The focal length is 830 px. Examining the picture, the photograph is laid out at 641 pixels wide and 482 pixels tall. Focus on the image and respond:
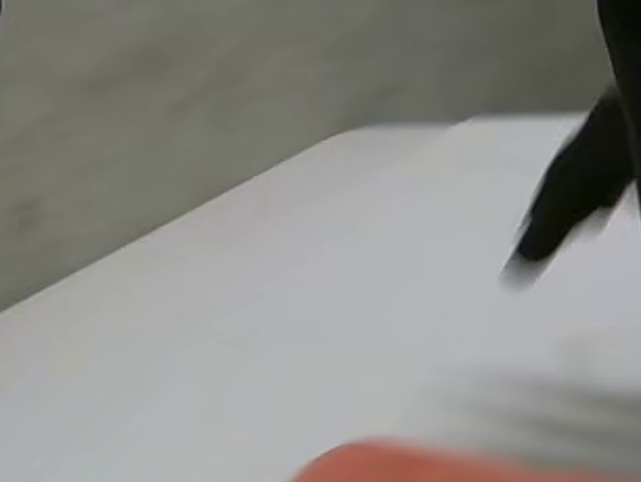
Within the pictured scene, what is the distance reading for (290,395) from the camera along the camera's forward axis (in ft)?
1.536

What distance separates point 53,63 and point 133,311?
265 millimetres

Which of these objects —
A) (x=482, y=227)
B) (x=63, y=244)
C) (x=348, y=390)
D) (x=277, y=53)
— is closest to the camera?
(x=348, y=390)

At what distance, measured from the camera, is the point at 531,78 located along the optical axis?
55.09 inches

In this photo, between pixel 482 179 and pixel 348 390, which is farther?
pixel 482 179

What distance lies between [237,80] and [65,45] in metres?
0.216

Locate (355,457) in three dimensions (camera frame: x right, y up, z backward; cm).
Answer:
(1.5, -9.4, -36.1)

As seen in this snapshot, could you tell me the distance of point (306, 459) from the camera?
0.407 meters

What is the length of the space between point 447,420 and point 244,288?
258 mm

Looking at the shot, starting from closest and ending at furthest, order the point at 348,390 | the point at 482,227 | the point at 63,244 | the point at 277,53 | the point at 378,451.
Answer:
the point at 378,451 → the point at 348,390 → the point at 482,227 → the point at 63,244 → the point at 277,53

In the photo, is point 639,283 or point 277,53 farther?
point 277,53

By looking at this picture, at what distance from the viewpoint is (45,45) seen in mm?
745

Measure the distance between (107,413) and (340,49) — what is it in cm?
66.4

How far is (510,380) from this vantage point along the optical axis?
431 mm

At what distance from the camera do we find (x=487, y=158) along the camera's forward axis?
2.589ft

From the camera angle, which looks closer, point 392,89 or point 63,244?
point 63,244

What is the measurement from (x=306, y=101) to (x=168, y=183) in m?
0.230

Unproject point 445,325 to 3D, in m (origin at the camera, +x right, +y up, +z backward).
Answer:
(0.074, -0.051, -0.499)

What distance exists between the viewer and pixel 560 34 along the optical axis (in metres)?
1.462

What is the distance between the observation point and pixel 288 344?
0.527 m

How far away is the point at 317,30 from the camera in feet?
3.303

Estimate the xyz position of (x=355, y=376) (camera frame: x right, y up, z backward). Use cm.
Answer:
(1.9, -7.6, -47.1)

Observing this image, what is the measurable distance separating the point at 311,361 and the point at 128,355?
146mm
